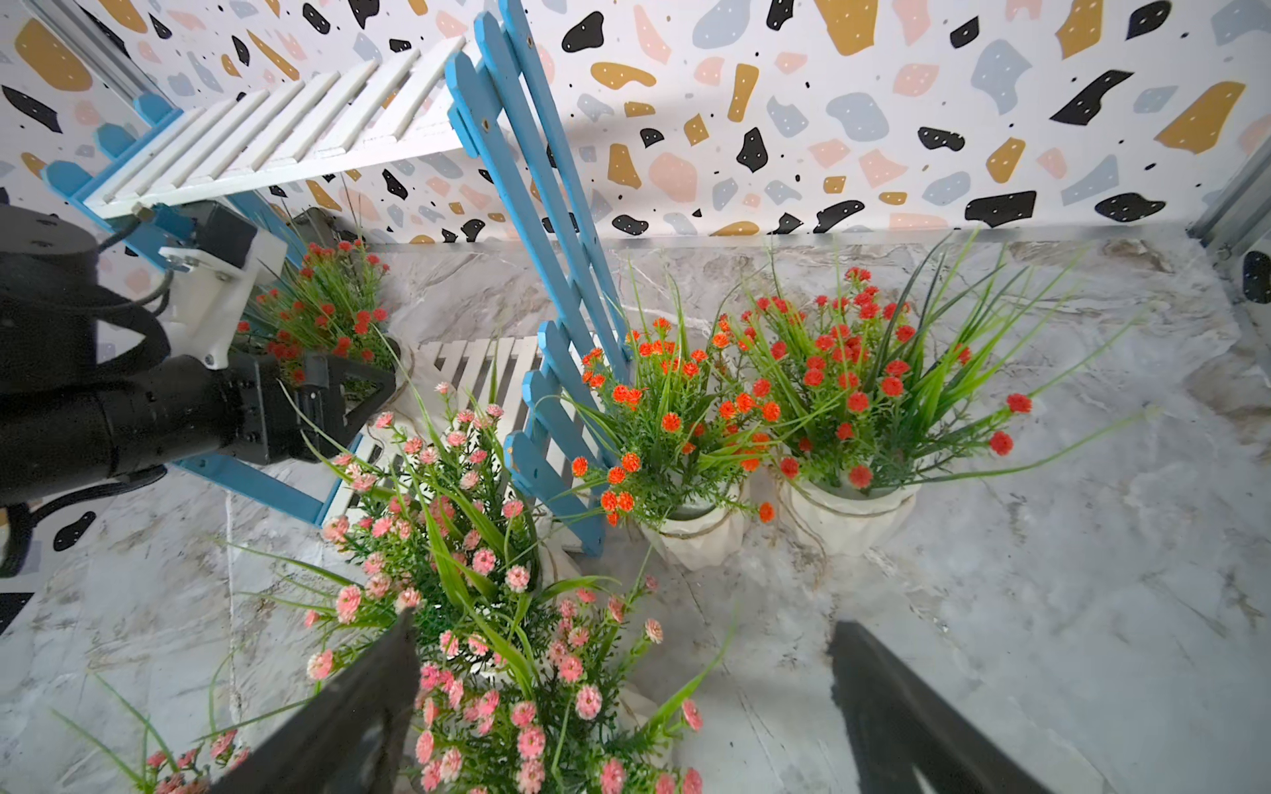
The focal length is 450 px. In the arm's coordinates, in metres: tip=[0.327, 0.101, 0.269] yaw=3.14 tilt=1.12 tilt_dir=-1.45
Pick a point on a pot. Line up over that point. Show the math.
Pot: pixel (845, 522)
Going straight down, the gripper lands at: (693, 696)
Gap right in the picture ~ 0.091 m
Gap up in the picture ~ 0.092 m
Picture right, in the arm's axes = (cos(yaw), sin(yaw)) = (cos(3.14), sin(3.14)) = (-1.000, 0.002)
Picture up, in the arm's axes = (-sin(yaw), cos(yaw)) = (-0.002, -1.000)
Move = gap right * picture right + gap up * picture up = 0.091 * (-1.000, 0.002) + 0.092 * (-0.002, -1.000) = (-0.091, -0.092) m
New position = tip + move = (0.327, 0.101) + (-0.091, -0.092) = (0.236, 0.009) m
Distance to move = sqrt((-0.091)**2 + (-0.092)**2) = 0.129 m
Lined up already (within 0.02 m)? 0.129 >= 0.02, so no
